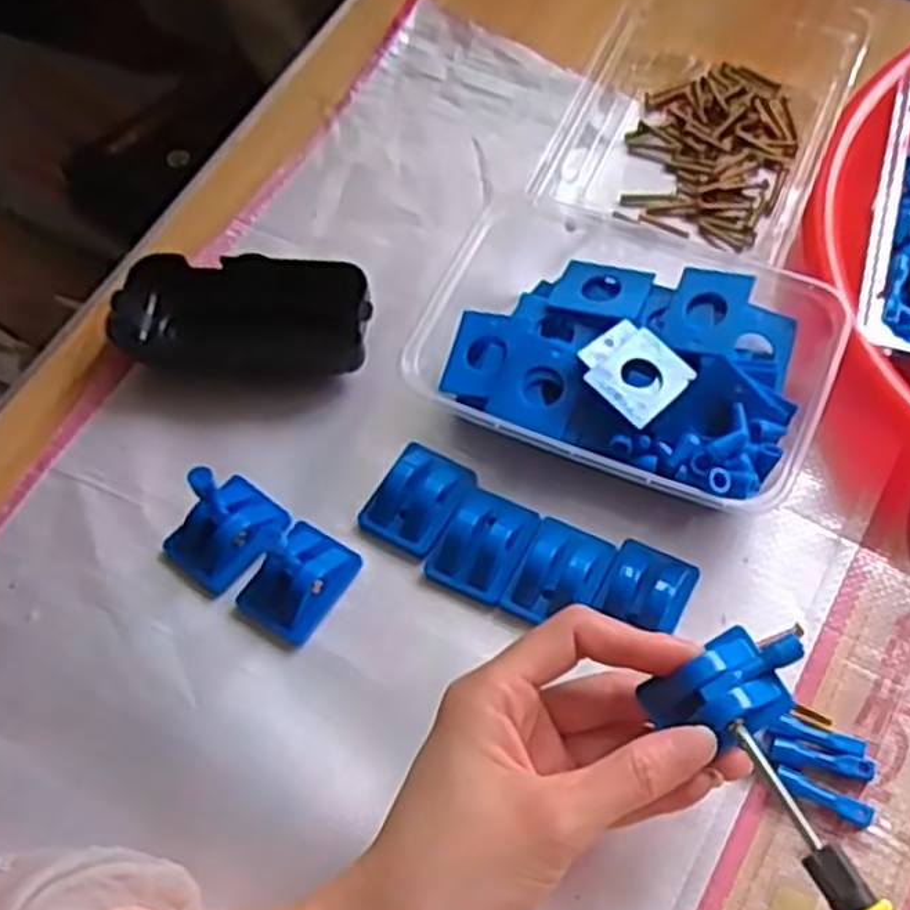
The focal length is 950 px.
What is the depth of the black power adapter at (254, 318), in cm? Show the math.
Opposite edges: (109, 309), (368, 325)
True span ≈ 11.6 cm
Span in pixels = sqrt((368 - 109)^2 + (325 - 309)^2) = 259 px
Depth = focal length * true span / span in pixels = 950 * 11.6 / 259 = 42.5 cm
